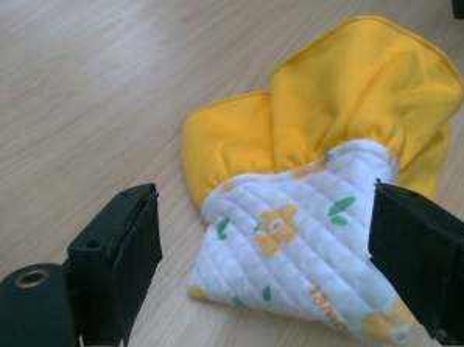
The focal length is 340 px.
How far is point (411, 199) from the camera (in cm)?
8.8
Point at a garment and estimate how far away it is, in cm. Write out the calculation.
Pixel: (321, 193)
Edge pixels: (278, 312), (344, 24)
Apparent span = √((344 − 278)² + (312 − 24)²) = 295 px
Real span ≈ 15.7 cm
Distance = focal length × real span / apparent span = 340 × 15.7 / 295 = 18.1 cm
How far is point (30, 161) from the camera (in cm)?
25.6
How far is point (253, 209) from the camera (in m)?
0.189
